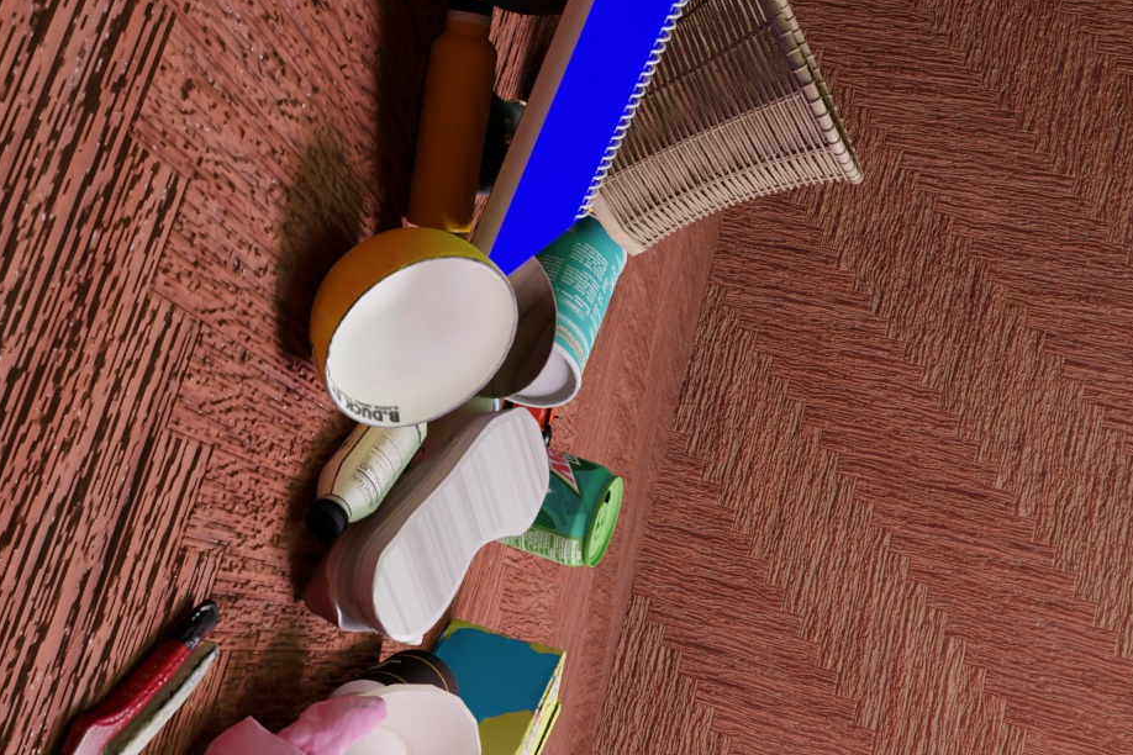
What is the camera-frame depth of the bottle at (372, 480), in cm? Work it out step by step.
Edge pixels: (406, 426), (323, 540)
Physical size parallel to the image plane ≈ 8.7 cm
Size in the image = √((406 - 323)² + (540 - 426)²) = 141 px
Focal length ≈ 1130 px
Depth = focal length × physical size / size in the image = 1130 × 8.7 / 141 = 69.7 cm
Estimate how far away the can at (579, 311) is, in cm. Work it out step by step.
Edge pixels: (593, 217), (523, 406)
Physical size parallel to the image plane ≈ 17.1 cm
Size in the image = √((593 - 523)² + (406 - 217)²) = 202 px
Depth = focal length × physical size / size in the image = 1130 × 17.1 / 202 = 95.7 cm
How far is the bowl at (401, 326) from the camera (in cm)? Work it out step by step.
Edge pixels: (309, 326), (516, 326)
Physical size parallel to the image plane ≈ 11.7 cm
Size in the image = 516 - 309 = 207 px
Depth = focal length × physical size / size in the image = 1130 × 11.7 / 207 = 63.9 cm
